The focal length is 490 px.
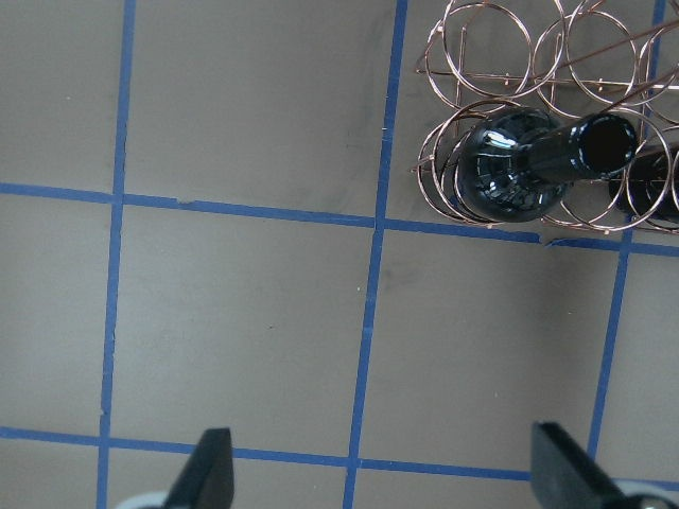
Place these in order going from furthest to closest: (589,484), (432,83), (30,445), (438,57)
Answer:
(30,445)
(438,57)
(432,83)
(589,484)

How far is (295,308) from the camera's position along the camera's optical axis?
469 millimetres

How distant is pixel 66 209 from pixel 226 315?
17.8 centimetres

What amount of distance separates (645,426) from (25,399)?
0.612m

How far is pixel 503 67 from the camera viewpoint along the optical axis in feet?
1.472

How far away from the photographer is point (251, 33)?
1.447 feet

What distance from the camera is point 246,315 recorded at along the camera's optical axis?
469mm

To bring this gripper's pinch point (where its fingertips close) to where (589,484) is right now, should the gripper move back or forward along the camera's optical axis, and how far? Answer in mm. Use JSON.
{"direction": "back", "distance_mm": 49}

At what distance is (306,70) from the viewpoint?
446mm

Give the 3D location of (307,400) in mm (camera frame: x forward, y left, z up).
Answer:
(479, 38, -146)

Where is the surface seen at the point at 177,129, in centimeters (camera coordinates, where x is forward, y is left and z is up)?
(44.9, 15.4, 11.2)

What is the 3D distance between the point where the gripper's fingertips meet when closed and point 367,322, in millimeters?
313

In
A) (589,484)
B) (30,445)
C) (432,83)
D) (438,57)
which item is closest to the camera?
(589,484)

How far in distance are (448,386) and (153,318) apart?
0.292 metres

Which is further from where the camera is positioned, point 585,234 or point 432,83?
point 585,234

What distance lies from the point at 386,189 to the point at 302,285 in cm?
12.1

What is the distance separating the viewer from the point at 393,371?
1.568 ft

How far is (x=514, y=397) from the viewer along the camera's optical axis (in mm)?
483

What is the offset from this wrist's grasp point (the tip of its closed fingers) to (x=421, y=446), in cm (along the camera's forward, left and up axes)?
(32.7, -6.4, -13.4)

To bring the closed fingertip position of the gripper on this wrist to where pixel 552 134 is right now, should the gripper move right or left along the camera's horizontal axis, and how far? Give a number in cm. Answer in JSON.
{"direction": "right", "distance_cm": 8.9}

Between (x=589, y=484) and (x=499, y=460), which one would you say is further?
(x=499, y=460)

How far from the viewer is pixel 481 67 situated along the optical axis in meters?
0.448

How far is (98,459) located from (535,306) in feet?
1.488

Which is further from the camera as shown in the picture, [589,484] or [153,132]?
[153,132]

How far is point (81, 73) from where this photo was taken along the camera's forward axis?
44.2 cm

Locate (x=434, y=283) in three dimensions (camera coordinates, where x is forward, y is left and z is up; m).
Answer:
(0.469, -0.085, -0.031)
